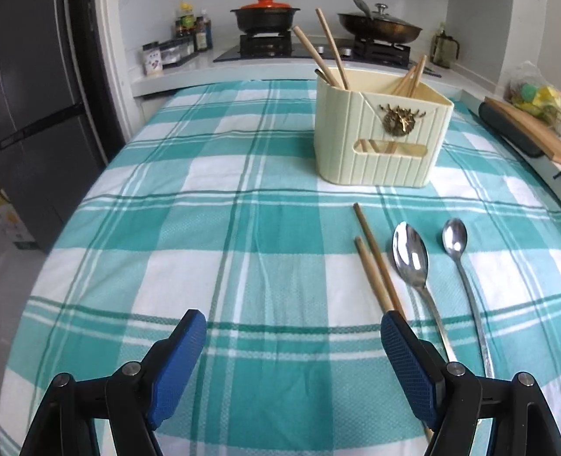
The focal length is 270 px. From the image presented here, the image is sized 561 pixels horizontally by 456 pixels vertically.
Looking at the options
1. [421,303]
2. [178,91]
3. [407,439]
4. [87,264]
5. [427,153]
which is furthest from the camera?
[178,91]

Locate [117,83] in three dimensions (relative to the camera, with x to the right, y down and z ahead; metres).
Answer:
(-0.471, -0.422, 0.588)

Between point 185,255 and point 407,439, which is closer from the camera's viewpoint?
point 407,439

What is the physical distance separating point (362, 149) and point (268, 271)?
17.7 cm

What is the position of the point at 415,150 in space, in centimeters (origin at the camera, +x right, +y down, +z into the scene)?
(16.3, -9.6, 28.9)

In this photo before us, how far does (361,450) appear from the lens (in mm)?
129

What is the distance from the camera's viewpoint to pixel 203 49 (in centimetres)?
95.1

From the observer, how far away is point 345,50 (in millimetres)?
710

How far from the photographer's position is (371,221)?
0.929ft

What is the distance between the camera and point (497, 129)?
19.24 inches

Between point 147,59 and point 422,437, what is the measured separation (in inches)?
39.09

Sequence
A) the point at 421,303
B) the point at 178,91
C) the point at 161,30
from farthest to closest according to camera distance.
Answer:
the point at 161,30 > the point at 178,91 > the point at 421,303

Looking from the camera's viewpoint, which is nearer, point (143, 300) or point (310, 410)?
point (310, 410)

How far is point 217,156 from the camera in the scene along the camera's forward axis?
38.3cm

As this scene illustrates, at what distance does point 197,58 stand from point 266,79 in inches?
14.16

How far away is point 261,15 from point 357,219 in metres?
0.834

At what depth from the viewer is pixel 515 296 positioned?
203mm

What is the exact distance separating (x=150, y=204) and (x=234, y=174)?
11.9 centimetres

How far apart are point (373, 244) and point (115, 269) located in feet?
0.879

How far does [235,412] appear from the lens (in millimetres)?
154

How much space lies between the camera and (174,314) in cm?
21.0

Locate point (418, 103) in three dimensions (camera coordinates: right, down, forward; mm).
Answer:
(149, -139, 245)

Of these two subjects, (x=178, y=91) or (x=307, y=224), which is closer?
(x=307, y=224)
